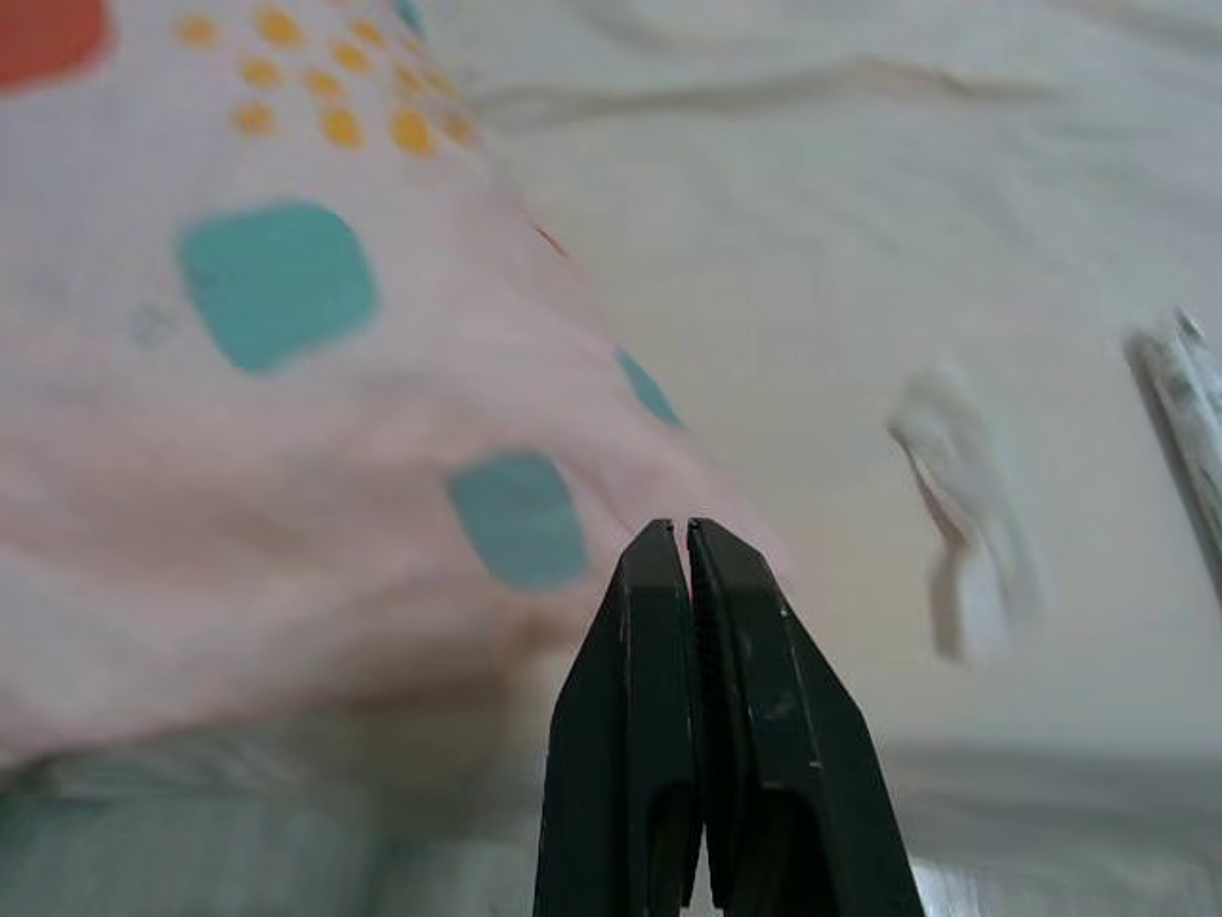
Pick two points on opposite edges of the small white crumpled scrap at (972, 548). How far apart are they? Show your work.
Real size ≈ 11.9 cm
Opposite edges: (933, 372), (997, 655)
Size in pixels = √((997 − 933)² + (655 − 372)²) = 290 px
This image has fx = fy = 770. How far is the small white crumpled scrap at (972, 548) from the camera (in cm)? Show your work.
Distance = focal length × real size ÷ size in pixels = 770 × 11.9 ÷ 290 = 31.6 cm
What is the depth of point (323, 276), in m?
0.192
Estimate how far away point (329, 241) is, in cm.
19.6
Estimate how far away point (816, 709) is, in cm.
7.5
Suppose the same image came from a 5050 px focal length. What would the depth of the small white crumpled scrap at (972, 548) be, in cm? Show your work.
Distance = focal length × real size ÷ size in pixels = 5050 × 11.9 ÷ 290 = 207.2 cm
